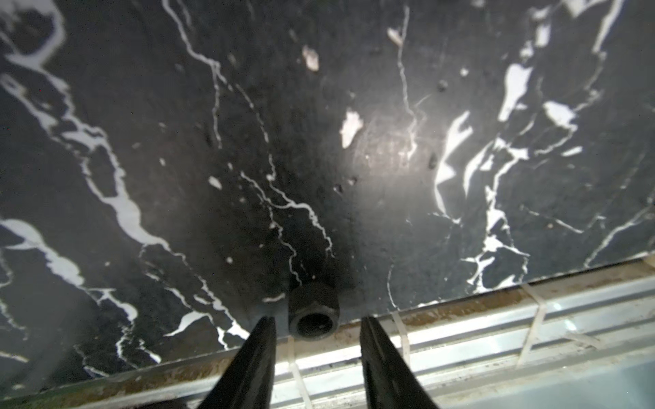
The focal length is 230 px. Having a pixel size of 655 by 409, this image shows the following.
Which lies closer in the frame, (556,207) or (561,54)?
(561,54)

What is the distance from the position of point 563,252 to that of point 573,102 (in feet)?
0.220

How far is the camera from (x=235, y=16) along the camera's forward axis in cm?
5.2

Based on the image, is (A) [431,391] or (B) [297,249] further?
(A) [431,391]

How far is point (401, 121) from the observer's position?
67 mm

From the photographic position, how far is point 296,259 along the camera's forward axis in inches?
3.49

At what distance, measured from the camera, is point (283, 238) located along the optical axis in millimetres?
83

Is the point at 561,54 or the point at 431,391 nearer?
the point at 561,54

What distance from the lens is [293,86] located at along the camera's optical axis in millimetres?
60

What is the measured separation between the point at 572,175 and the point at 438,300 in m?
0.070

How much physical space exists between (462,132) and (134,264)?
4.68 inches

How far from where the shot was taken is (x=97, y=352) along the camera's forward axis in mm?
103

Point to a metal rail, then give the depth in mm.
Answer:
(495,318), 123 mm

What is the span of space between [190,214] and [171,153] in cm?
1.9

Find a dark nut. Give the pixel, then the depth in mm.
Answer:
[314, 311], 90 mm

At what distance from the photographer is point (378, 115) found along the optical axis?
6.6cm

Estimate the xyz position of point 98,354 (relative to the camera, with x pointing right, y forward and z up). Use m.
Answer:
(-0.101, 0.104, -0.067)

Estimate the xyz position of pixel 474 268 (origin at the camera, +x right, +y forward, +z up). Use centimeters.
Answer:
(6.8, 10.1, -2.9)

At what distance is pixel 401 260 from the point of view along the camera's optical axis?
94mm
